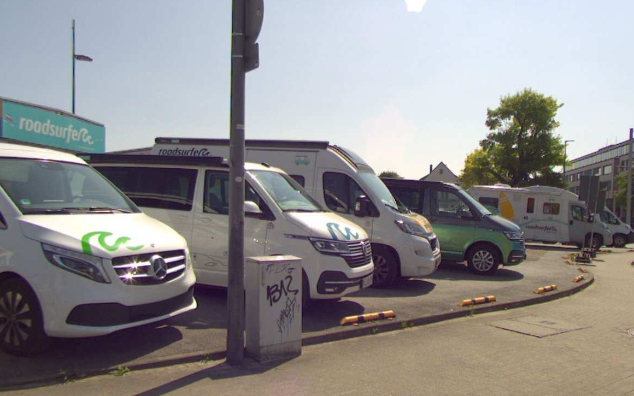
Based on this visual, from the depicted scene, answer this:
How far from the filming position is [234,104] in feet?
16.7

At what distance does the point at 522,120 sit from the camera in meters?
54.5

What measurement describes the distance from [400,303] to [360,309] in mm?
827

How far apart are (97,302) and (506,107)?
5254cm

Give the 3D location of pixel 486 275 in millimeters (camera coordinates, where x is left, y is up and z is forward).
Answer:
(-3664, -1630, 11826)

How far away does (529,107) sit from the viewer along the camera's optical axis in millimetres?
52361

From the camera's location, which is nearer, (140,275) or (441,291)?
(140,275)

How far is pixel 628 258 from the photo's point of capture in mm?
21472

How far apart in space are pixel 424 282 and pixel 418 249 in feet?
3.61

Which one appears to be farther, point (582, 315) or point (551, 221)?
point (551, 221)

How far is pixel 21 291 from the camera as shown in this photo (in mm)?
4675

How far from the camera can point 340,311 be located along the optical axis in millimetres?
7278

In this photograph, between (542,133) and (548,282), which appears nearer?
(548,282)

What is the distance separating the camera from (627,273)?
599 inches

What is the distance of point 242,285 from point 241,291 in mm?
296

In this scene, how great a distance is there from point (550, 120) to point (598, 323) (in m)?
48.1

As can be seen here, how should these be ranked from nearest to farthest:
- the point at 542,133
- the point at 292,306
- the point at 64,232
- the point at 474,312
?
1. the point at 64,232
2. the point at 292,306
3. the point at 474,312
4. the point at 542,133

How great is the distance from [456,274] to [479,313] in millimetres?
3581

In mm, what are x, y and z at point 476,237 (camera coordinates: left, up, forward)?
(-3510, -860, 12106)

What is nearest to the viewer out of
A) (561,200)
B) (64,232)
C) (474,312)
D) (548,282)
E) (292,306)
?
(64,232)

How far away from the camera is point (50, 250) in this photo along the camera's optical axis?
4.66 meters

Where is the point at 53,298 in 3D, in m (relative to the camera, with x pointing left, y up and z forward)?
(2.27, -0.83, 4.54)

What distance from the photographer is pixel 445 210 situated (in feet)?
45.8
